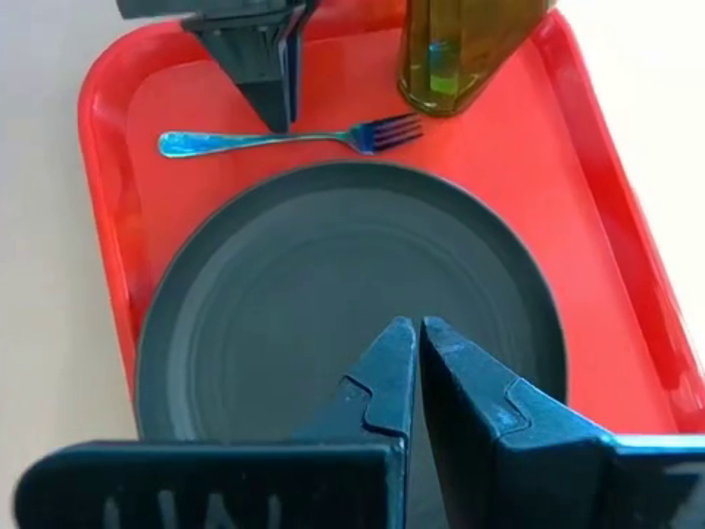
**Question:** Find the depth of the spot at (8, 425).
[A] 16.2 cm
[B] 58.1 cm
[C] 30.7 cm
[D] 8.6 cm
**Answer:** [C] 30.7 cm

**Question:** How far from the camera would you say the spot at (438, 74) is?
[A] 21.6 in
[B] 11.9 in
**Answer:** [B] 11.9 in

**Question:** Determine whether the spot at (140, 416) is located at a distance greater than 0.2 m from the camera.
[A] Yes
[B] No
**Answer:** [A] Yes

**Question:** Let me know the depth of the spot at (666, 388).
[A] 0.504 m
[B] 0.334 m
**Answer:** [B] 0.334 m

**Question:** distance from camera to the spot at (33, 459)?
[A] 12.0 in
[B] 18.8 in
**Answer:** [A] 12.0 in

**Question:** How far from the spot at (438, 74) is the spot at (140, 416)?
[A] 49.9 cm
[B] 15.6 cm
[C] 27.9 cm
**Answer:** [C] 27.9 cm

